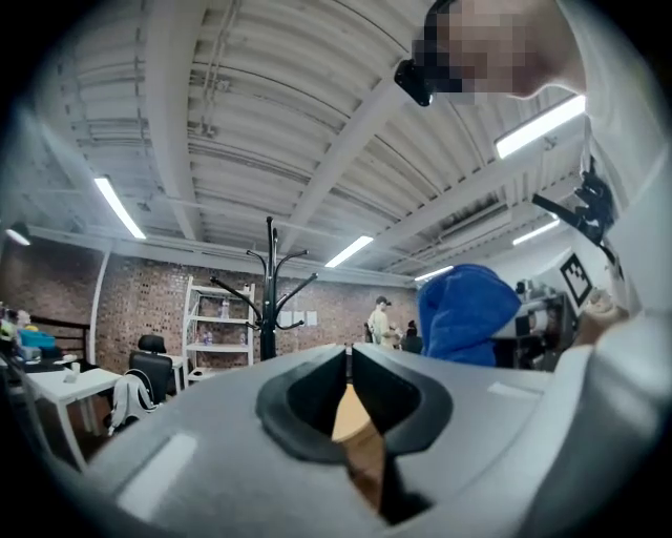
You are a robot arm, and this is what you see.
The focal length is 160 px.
Question: Give me the depth of the rack at (269, 290).
1) 0.5 metres 2) 0.3 metres
Answer: 1

Question: Give me the depth of the point at (297, 230).
1) 1.1 metres 2) 4.1 metres 3) 2.1 metres 4) 8.1 metres
Answer: 3

Question: Give me the depth of the point at (436, 225).
1) 0.9 metres 2) 0.5 metres 3) 2.7 metres 4) 1.6 metres
Answer: 3

Question: Give me the depth of the point at (250, 348).
1) 0.9 metres 2) 1.9 metres
Answer: 2

Question: Give me the depth of the point at (337, 315).
1) 6.5 metres 2) 3.4 metres 3) 1.8 metres
Answer: 2

Question: Give me the depth of the point at (338, 287).
1) 3.7 metres 2) 2.0 metres
Answer: 1

Question: What is the distance between the camera and the point at (297, 261)?
1) 2.8 metres 2) 6.1 metres 3) 0.6 metres 4) 1.3 metres
Answer: 1

Question: I'd like the distance from the camera to the point at (244, 225).
1) 2.3 metres 2) 1.2 metres
Answer: 1

